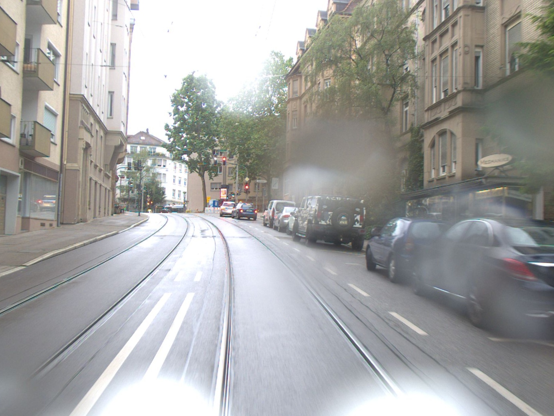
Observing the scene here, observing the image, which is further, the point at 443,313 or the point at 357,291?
the point at 357,291

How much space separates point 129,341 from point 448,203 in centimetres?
2020

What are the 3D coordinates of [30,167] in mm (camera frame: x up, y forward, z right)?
(1531, 23222, -9793)

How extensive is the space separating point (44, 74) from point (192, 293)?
1621cm

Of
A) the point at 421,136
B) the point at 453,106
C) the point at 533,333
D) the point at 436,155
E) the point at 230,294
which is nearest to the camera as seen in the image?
the point at 533,333

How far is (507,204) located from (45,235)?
16.4 metres

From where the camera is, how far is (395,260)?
1266 cm

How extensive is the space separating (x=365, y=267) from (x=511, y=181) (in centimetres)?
795

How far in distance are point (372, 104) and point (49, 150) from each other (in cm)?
1588

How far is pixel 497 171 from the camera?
23565 mm

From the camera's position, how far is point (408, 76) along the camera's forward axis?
115ft

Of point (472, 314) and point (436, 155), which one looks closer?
point (472, 314)

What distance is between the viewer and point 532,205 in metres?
20.4

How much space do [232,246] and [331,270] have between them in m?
6.45

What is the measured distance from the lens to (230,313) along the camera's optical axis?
26.6 feet

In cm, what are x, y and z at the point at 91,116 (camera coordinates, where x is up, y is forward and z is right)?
(518, 3467, -1102)

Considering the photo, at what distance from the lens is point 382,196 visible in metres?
31.6

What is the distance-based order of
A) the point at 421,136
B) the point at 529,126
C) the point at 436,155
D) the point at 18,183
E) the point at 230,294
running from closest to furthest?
1. the point at 230,294
2. the point at 529,126
3. the point at 18,183
4. the point at 436,155
5. the point at 421,136

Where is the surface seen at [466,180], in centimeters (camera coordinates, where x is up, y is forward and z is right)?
(98, 2156, 696)

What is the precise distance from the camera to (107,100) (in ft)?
135

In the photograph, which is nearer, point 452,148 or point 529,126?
point 529,126

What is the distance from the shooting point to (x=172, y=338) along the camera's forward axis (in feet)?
21.7

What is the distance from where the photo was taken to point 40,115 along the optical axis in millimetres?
24144
